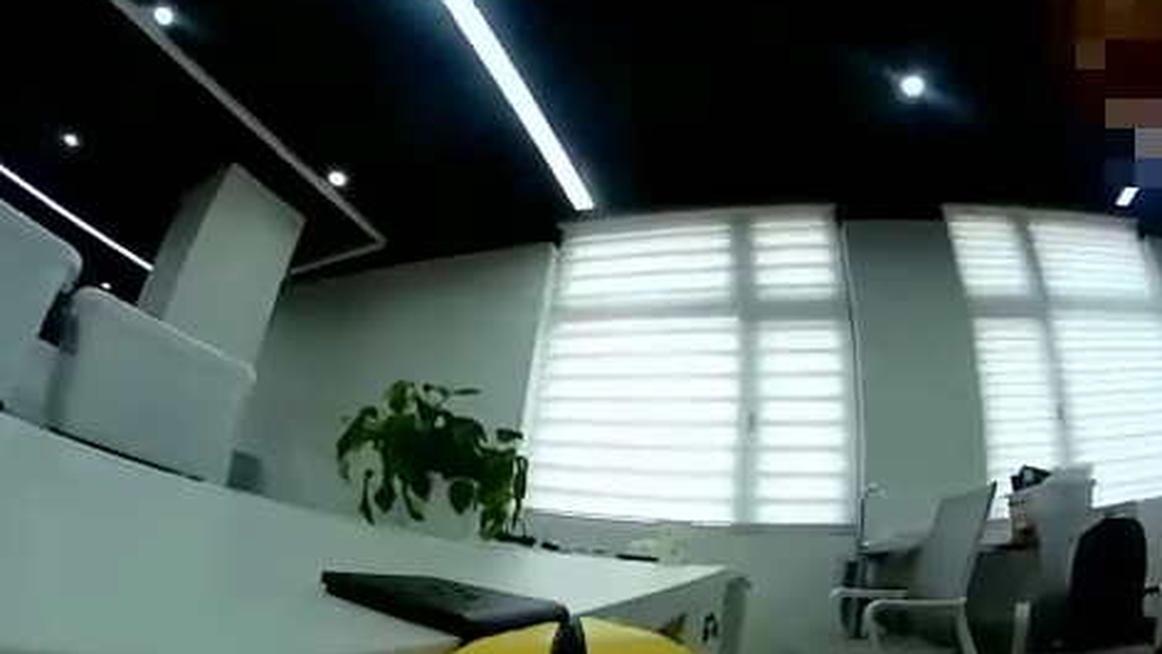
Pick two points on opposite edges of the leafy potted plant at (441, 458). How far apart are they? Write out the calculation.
True size ≈ 40.7 cm
Edge pixels: (335, 443), (524, 470)
Size in pixels = √((524 - 335)² + (470 - 443)²) = 191 px
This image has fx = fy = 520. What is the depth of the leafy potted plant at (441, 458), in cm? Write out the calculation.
Depth = focal length · true size / size in pixels = 520 · 40.7 / 191 = 110.8 cm
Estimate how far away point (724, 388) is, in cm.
249.4
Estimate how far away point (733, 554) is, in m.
2.159
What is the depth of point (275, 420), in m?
3.467
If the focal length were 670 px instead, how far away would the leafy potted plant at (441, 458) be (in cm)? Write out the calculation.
Depth = focal length · true size / size in pixels = 670 · 40.7 / 191 = 142.8 cm
